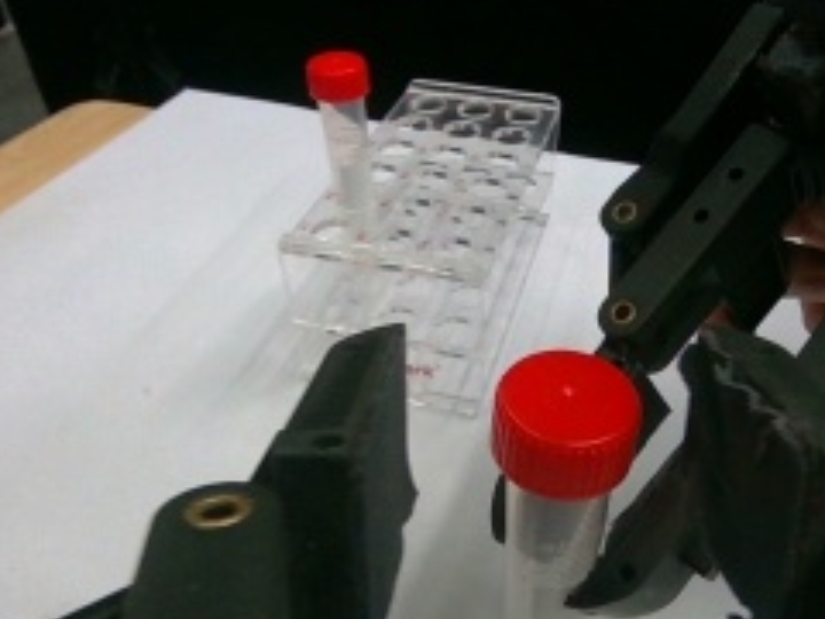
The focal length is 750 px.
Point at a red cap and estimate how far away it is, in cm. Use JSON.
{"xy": [568, 404], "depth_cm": 10.8}
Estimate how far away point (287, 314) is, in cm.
36.2
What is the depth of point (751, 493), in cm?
8.1
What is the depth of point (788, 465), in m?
0.074
